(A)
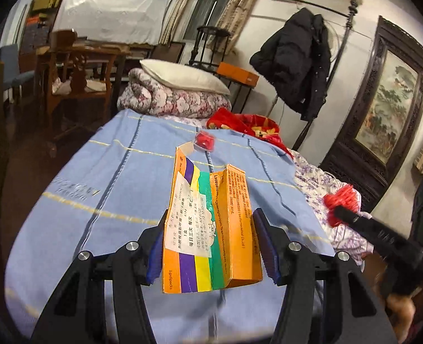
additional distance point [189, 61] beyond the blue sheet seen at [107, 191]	144.9 cm
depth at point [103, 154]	27.4 cm
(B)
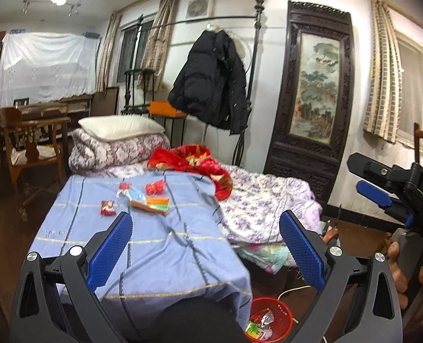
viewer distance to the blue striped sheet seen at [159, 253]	35.4 cm
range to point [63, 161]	136.9 cm
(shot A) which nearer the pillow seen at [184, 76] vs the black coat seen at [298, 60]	the black coat
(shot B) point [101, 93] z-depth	253.2 cm
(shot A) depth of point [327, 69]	81.1 cm
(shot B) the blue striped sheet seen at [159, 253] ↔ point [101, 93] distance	321.5 cm
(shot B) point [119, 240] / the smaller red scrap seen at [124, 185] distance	50.1 cm
